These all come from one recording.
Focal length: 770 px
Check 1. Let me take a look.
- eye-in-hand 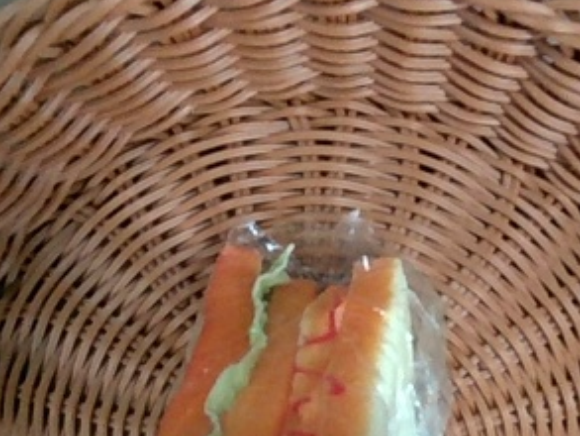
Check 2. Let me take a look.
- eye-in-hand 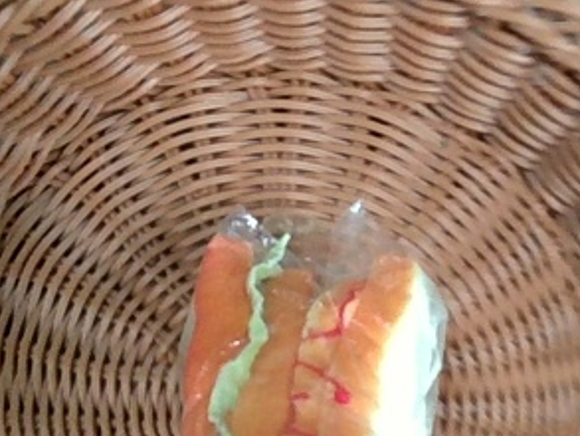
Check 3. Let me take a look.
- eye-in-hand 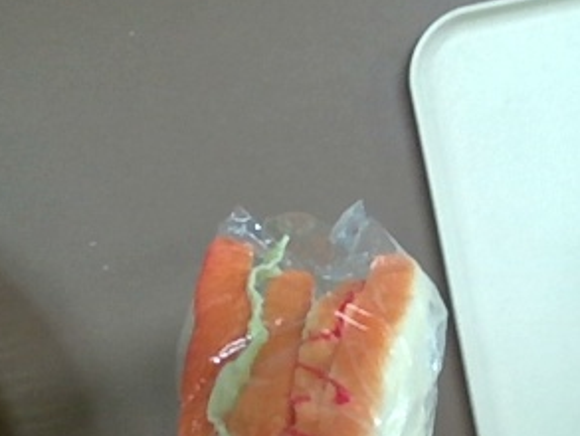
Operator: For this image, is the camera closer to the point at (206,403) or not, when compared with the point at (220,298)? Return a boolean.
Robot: True
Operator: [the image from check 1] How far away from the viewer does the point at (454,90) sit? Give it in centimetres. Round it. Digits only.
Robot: 21
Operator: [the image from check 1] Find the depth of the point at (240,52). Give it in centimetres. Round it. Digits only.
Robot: 21
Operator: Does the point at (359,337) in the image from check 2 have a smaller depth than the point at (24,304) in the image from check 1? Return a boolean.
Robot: True
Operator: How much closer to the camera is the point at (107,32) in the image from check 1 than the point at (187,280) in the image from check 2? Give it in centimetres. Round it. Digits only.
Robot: 6
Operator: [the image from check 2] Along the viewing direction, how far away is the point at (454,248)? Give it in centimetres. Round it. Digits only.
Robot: 25
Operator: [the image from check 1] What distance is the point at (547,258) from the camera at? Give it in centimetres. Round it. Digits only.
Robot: 23
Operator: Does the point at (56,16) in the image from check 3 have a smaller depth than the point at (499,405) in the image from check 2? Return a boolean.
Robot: False
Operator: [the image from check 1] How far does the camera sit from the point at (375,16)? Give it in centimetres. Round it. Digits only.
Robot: 20
